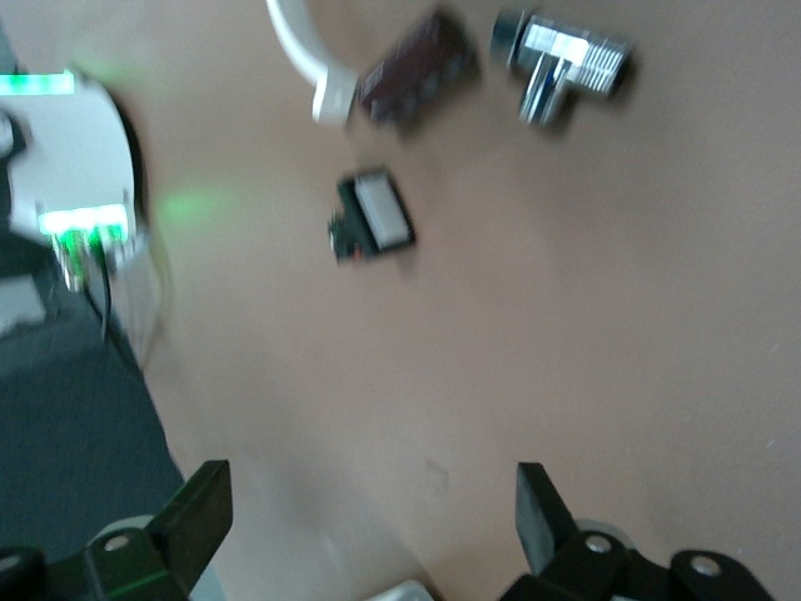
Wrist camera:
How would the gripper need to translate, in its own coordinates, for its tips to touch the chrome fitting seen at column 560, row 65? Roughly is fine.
In the tool frame, the chrome fitting seen at column 560, row 65 is offset from the fingertips by 7 cm to the right, 16 cm up and 5 cm forward.
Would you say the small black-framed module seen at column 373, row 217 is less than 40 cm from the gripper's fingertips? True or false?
True
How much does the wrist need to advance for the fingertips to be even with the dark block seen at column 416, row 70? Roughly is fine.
Depth-wise, along the approach, the dark block seen at column 416, row 70 lies in front of the fingers by 9 cm.
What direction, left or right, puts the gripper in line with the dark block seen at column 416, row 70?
Aligning the TCP with the dark block seen at column 416, row 70 requires a shift to the right.
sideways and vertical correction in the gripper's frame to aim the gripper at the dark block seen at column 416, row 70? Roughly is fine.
Aligning the claw with the dark block seen at column 416, row 70 in the tool frame takes 2 cm to the right and 17 cm up.
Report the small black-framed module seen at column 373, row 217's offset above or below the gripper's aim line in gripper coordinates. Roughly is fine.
The TCP, moving up or down in the gripper's own frame to center on the small black-framed module seen at column 373, row 217, needs to go 10 cm up.
